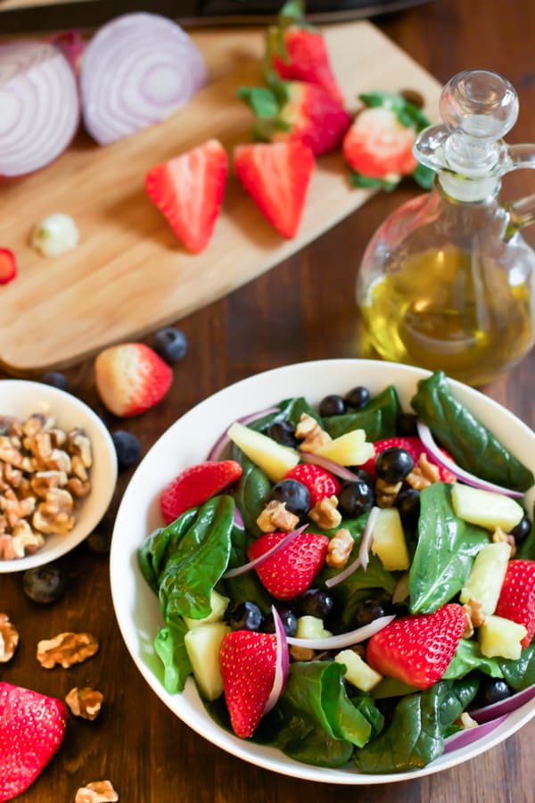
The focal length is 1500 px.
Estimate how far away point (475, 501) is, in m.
0.547
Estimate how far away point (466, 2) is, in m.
0.785
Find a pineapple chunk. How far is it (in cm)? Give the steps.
Location: (487, 576)
Edges: (481, 610), (499, 542)
Apparent span = sqrt((499 - 481)^2 + (610 - 542)^2) = 70 px
Actual span ≈ 2.5 cm
Depth = focal length * actual span / apparent span = 1500 * 2.5 / 70 = 53.6 cm
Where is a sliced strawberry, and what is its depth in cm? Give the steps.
Location: (191, 192)
Edges: (185, 246), (199, 145)
Apparent span = sqrt((199 - 185)^2 + (246 - 145)^2) = 102 px
Actual span ≈ 4.6 cm
Depth = focal length * actual span / apparent span = 1500 * 4.6 / 102 = 67.6 cm
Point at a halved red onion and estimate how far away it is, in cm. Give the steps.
Location: (137, 74)
Edges: (86, 125), (183, 30)
Apparent span = sqrt((183 - 86)^2 + (125 - 30)^2) = 136 px
Actual span ≈ 6.4 cm
Depth = focal length * actual span / apparent span = 1500 * 6.4 / 136 = 70.6 cm
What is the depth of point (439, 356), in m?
0.616
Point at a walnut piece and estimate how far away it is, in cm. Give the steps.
Location: (66, 649)
Edges: (37, 657), (97, 642)
Apparent span = sqrt((97 - 37)^2 + (657 - 642)^2) = 62 px
Actual span ≈ 2.4 cm
Depth = focal length * actual span / apparent span = 1500 * 2.4 / 62 = 58.1 cm
